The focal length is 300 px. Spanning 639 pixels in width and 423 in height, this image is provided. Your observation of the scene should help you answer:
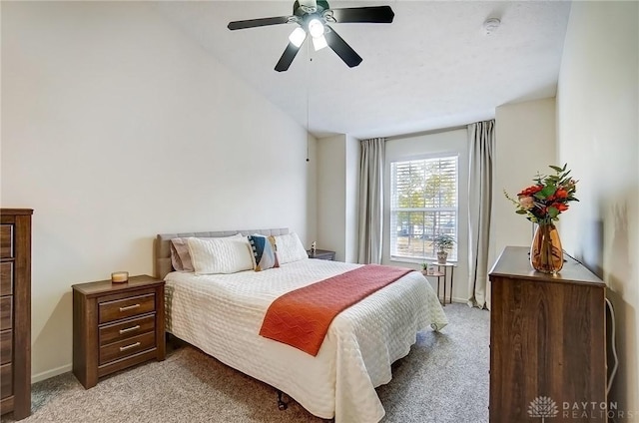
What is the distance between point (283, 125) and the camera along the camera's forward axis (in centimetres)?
446

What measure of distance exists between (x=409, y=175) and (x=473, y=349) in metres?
2.77

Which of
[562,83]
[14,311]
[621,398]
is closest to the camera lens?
[621,398]

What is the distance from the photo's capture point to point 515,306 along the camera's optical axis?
128 centimetres

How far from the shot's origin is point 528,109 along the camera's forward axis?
3.53m

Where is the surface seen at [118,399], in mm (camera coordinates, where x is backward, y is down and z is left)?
(-2064, 1288, 1377)

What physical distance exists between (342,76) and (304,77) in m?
0.48

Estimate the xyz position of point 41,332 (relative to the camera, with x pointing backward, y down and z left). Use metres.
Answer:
(-2.32, 0.93, 2.14)

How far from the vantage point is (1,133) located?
2107 millimetres

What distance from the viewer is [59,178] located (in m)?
2.38

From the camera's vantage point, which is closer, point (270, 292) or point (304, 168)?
point (270, 292)

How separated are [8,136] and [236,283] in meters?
1.93

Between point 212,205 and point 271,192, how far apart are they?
0.97 meters

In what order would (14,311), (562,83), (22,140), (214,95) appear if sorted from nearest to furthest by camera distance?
(14,311) < (22,140) < (562,83) < (214,95)

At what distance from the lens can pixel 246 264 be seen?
10.3 ft

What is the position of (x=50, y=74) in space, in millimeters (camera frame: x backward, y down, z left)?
(-2328, -1060, 2077)

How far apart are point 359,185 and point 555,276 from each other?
395 cm

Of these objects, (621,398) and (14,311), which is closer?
(621,398)

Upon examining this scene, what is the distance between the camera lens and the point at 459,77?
3.16 metres

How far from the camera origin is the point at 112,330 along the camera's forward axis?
7.61ft

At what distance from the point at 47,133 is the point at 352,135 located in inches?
148

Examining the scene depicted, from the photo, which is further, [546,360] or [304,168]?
[304,168]

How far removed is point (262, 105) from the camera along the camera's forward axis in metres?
4.11
